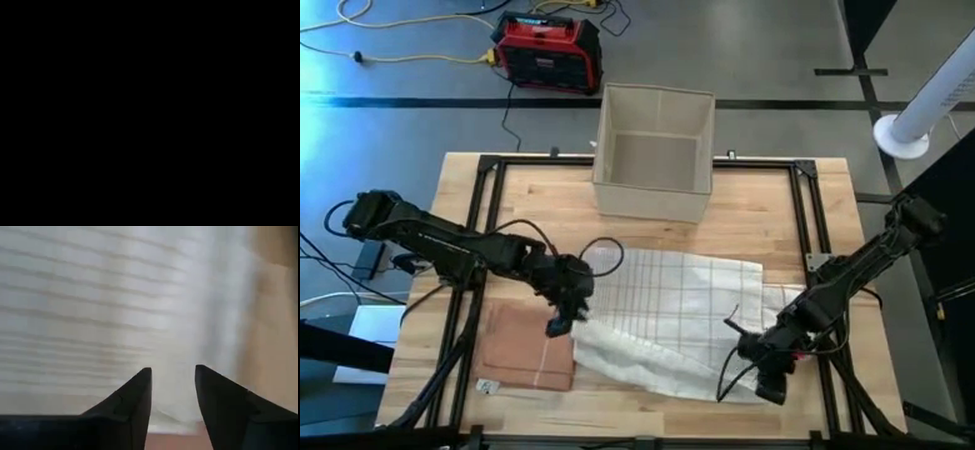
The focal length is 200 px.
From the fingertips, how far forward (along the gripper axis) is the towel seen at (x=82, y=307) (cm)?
11.4 cm

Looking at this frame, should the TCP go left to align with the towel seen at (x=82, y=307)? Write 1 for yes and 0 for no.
1

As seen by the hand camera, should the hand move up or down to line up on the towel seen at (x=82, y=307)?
up

